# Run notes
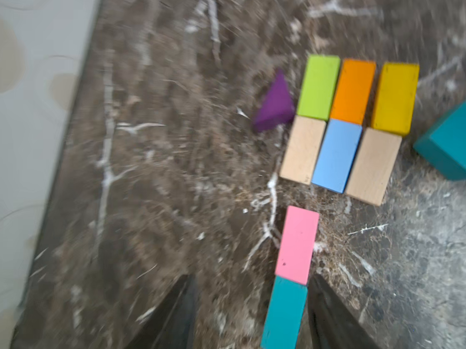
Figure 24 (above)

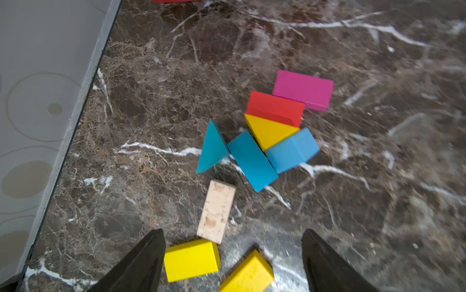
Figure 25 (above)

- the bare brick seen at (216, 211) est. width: 3.0 centimeters.
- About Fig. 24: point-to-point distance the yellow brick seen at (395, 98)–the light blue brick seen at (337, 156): 7.1 centimeters.
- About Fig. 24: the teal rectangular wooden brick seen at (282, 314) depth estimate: 18.6 centimeters.
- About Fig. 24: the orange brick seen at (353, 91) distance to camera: 19.8 centimeters.
